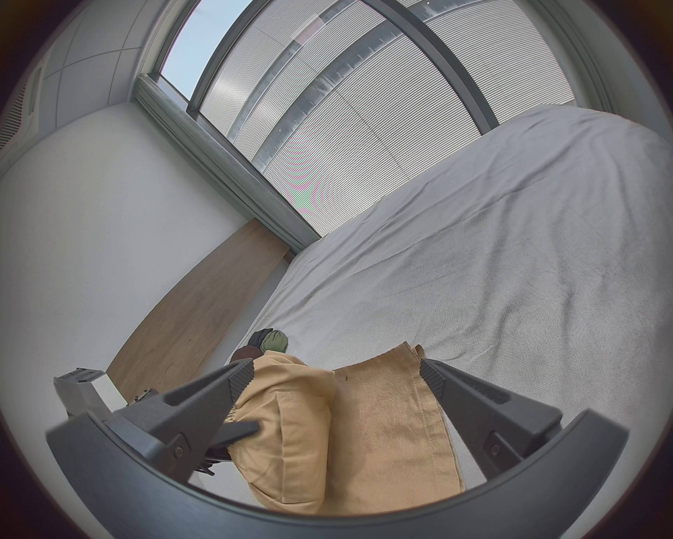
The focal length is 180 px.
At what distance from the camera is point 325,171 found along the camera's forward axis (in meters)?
1.143

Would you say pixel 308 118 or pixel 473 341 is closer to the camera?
pixel 473 341

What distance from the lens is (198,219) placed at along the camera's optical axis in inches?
42.89

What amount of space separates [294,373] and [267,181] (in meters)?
1.462

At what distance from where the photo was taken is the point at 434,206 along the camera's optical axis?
51.3cm

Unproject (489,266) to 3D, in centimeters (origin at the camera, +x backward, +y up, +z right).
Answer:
(-24.7, 0.6, 25.5)

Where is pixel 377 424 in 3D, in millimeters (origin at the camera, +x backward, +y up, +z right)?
(-201, -214, 58)

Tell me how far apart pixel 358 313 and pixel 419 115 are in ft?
3.722

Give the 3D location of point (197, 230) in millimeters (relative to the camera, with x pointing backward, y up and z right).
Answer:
(-1057, 273, -964)

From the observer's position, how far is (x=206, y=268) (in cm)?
96.8

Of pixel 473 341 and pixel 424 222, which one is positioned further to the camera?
pixel 424 222

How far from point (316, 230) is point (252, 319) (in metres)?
0.820

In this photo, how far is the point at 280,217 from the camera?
1.310 metres

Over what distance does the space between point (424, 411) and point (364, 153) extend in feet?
4.032

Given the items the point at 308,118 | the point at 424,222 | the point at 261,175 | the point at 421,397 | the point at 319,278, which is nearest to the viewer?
the point at 421,397

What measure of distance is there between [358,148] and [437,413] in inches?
49.05

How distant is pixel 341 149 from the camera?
1.027m

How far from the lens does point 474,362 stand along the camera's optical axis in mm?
175

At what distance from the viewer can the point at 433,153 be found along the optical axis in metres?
0.899

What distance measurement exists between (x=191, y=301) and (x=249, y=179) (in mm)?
910

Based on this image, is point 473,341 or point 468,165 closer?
point 473,341

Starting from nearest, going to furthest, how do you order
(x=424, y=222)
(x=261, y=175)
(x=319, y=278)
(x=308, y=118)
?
(x=424, y=222) < (x=319, y=278) < (x=308, y=118) < (x=261, y=175)

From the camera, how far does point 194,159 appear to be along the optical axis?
1096 millimetres
